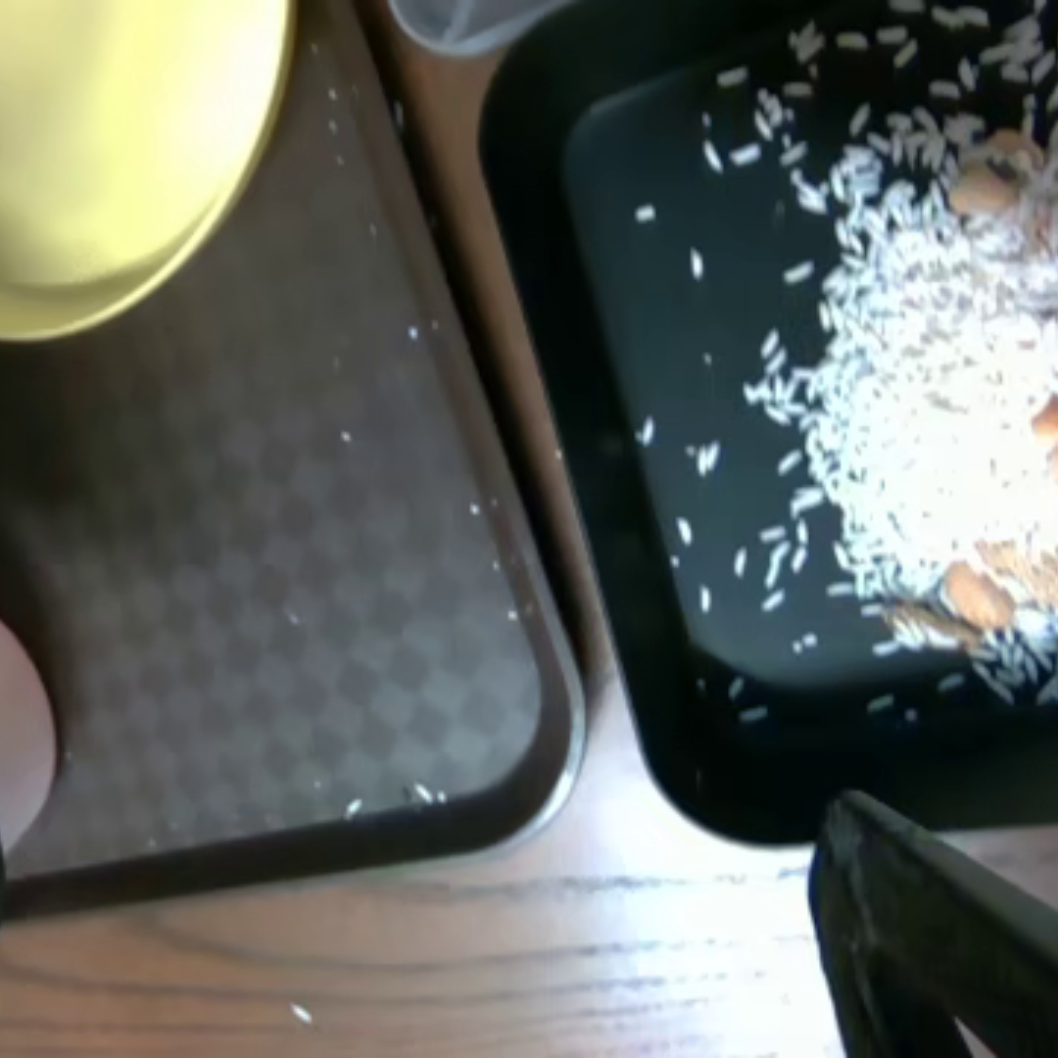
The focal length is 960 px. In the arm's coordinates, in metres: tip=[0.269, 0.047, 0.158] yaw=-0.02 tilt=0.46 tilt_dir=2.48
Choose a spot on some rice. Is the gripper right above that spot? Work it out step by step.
Rice: at (991, 412)
Spot straight below the gripper: (618, 582)
Offset right in the picture ~ 0.077 m
Offset up in the picture ~ 0.042 m
Picture right, in the arm's axes = (cos(yaw), sin(yaw)) = (cos(-0.02), sin(-0.02)) = (1.000, -0.020)
Picture up, in the arm's axes = (-sin(yaw), cos(yaw)) = (0.020, 1.000)
Move = offset right * picture right + offset up * picture up = 0.077 * (1.000, -0.020) + 0.042 * (0.020, 1.000) = (0.078, 0.040) m
Goal = tip + move = (0.269, 0.047) + (0.078, 0.040) = (0.347, 0.087) m
Distance to move = sqrt(0.078**2 + 0.040**2) = 0.088 m
Lined up (within 0.02 m)? 0.088 >= 0.02, so no
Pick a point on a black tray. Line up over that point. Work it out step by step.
Black tray: at (642, 648)
Spot straight below the gripper: (618, 582)
Offset right in the picture ~ 0.006 m
Offset up in the picture ~ -0.017 m
Picture right, in the arm's axes = (cos(yaw), sin(yaw)) = (cos(-0.02), sin(-0.02)) = (1.000, -0.020)
Picture up, in the arm's axes = (-sin(yaw), cos(yaw)) = (0.020, 1.000)
Move = offset right * picture right + offset up * picture up = 0.006 * (1.000, -0.020) + (-0.017) * (0.020, 1.000) = (0.006, -0.017) m
Goal = tip + move = (0.269, 0.047) + (0.006, -0.017) = (0.275, 0.030) m
Distance to move = sqrt(0.006**2 + (-0.017)**2) = 0.018 m
Lined up already (within 0.02 m)? 0.018 < 0.02, so yes
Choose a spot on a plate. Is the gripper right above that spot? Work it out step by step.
Plate: at (36, 148)
Spot straight below the gripper: (618, 582)
Offset right in the picture ~ -0.185 m
Offset up in the picture ~ 0.116 m
Picture right, in the arm's axes = (cos(yaw), sin(yaw)) = (cos(-0.02), sin(-0.02)) = (1.000, -0.020)
Picture up, in the arm's axes = (-sin(yaw), cos(yaw)) = (0.020, 1.000)
Move = offset right * picture right + offset up * picture up = -0.185 * (1.000, -0.020) + 0.116 * (0.020, 1.000) = (-0.183, 0.120) m
Goal = tip + move = (0.269, 0.047) + (-0.183, 0.120) = (0.086, 0.167) m
Distance to move = sqrt((-0.183)**2 + 0.120**2) = 0.219 m
Lined up (within 0.02 m)? 0.219 >= 0.02, so no
